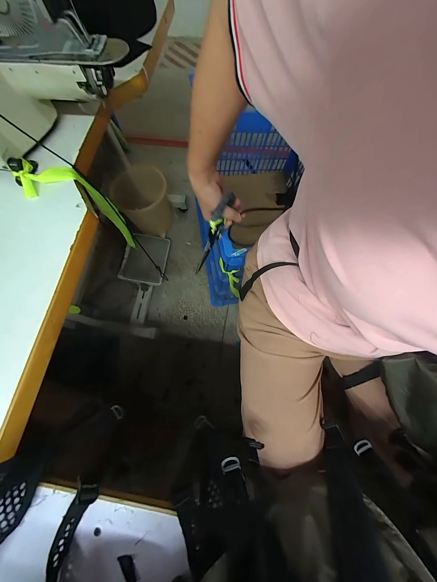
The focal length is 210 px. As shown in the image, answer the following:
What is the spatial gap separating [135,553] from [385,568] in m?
0.273

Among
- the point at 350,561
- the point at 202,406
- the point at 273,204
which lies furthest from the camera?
the point at 273,204

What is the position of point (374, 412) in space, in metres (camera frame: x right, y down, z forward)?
(0.317, 0.249, 0.435)

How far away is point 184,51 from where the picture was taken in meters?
1.814

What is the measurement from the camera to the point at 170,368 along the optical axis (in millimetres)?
1025

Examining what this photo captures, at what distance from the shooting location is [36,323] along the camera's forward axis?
74.5cm

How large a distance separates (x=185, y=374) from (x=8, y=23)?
3.765 feet

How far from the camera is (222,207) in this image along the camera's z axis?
0.416 m

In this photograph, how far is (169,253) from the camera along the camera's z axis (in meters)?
1.204

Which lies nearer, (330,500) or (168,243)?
(330,500)

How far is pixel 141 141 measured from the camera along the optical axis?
153.2 cm

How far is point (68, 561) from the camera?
0.251m

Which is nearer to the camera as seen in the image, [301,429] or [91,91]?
[301,429]

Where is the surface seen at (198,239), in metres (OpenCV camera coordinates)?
(-0.120, -0.310, 1.280)

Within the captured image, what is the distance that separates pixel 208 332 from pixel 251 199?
87.0cm

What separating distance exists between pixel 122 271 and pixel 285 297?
2.960ft

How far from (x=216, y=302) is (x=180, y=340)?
0.882 ft

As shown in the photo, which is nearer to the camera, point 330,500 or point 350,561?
point 350,561

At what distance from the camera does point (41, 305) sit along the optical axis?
76.0cm

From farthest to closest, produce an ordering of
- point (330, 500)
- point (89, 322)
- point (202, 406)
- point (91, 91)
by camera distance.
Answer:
1. point (202, 406)
2. point (89, 322)
3. point (91, 91)
4. point (330, 500)

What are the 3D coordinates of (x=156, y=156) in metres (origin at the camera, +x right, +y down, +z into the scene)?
(-0.411, -0.888, 1.414)

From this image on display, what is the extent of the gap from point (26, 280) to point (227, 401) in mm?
984

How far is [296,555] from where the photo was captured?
0.218 meters
